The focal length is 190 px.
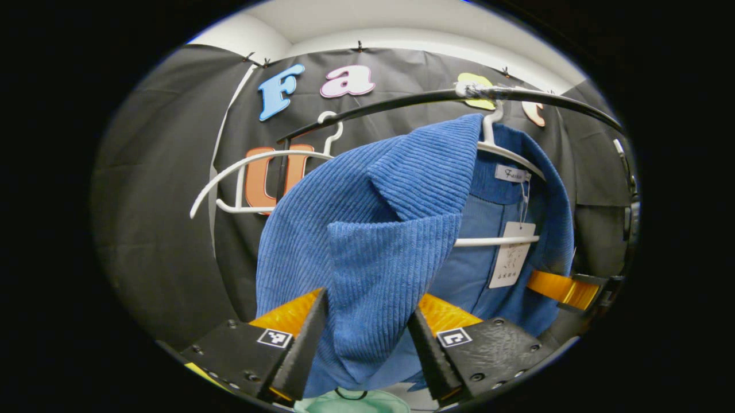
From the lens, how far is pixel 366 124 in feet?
1.755

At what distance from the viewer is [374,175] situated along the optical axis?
4.01 inches

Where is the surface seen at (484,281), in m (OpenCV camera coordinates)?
(0.125, 0.085, 0.150)

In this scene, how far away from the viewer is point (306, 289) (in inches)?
4.72

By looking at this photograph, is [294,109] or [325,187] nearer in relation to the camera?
[325,187]

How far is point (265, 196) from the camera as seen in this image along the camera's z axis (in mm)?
593

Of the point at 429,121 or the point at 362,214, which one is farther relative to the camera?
the point at 429,121

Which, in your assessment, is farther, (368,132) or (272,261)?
(368,132)

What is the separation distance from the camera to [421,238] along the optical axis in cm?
8.8

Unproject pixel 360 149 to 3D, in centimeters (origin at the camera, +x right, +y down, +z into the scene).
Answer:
(-0.4, -4.5, 11.4)

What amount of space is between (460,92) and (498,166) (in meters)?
0.085

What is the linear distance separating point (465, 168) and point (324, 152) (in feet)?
0.747

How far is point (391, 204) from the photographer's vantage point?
0.095 meters

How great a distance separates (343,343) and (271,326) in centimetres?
5.7

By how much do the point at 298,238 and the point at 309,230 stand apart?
11mm

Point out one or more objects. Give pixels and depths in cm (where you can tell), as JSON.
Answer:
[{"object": "dark rail", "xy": [402, 102], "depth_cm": 17.2}, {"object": "empty white hanger", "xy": [240, 187]}, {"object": "blue corduroy jacket", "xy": [367, 229], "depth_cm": 9.4}, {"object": "hamper", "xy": [350, 401]}]

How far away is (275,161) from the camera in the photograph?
1.907 feet

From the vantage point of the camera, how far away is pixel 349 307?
0.343 feet
